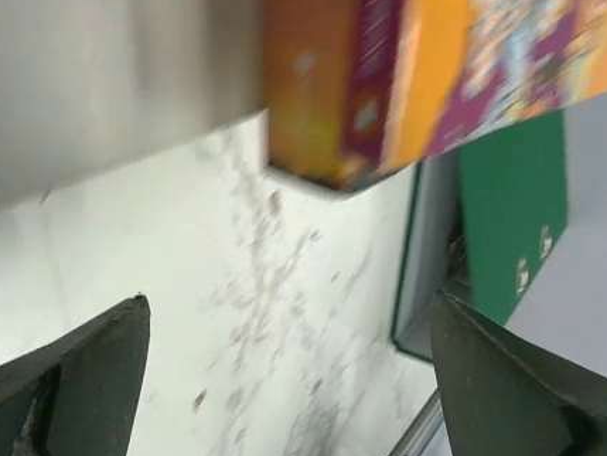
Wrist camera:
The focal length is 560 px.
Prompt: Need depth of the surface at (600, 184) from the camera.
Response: 63.0 cm.

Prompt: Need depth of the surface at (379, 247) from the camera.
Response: 38.9 cm.

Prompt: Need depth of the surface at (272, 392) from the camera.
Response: 32.1 cm.

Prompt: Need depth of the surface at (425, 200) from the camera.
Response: 41.7 cm.

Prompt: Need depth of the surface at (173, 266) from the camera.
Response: 21.6 cm.

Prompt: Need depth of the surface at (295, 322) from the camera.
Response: 31.7 cm.

